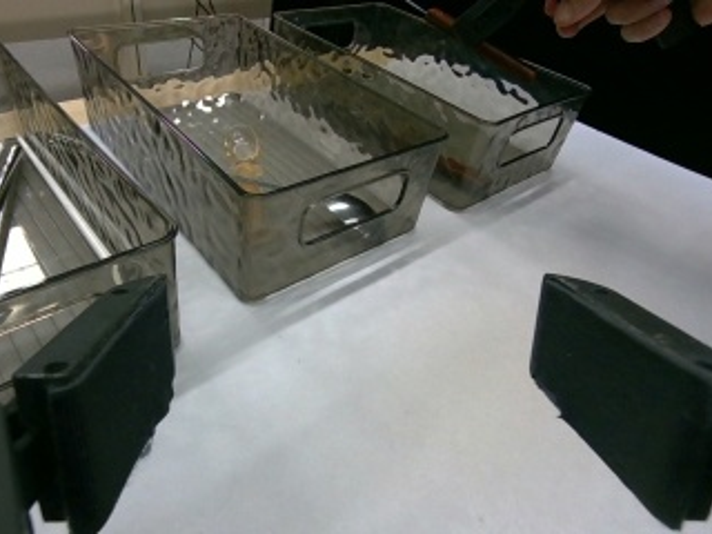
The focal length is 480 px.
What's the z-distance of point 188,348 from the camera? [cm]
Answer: 24.6 centimeters.
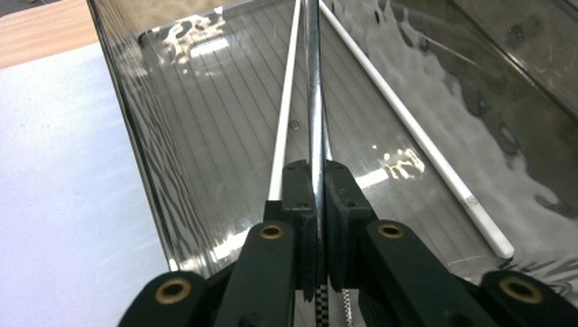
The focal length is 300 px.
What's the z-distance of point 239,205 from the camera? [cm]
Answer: 17.1 centimeters.
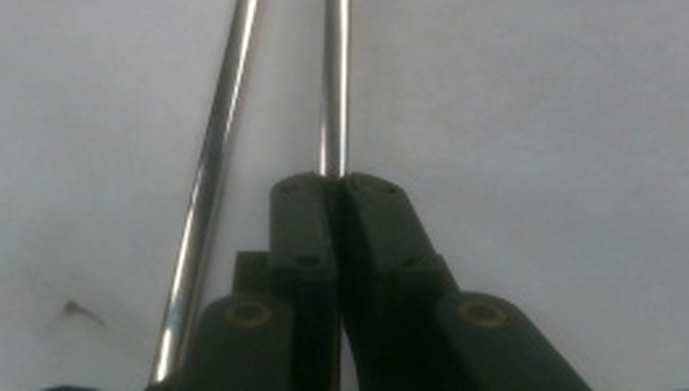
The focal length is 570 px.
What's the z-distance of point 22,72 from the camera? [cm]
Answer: 11.2 centimeters.
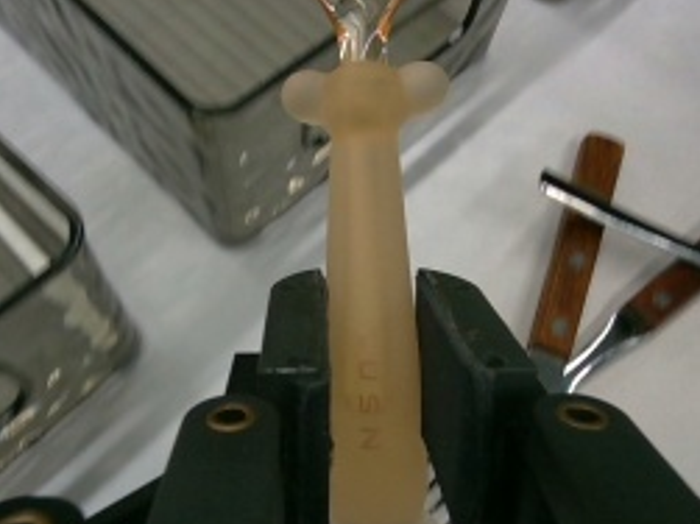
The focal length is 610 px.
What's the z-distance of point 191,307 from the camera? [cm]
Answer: 20.5 centimeters.
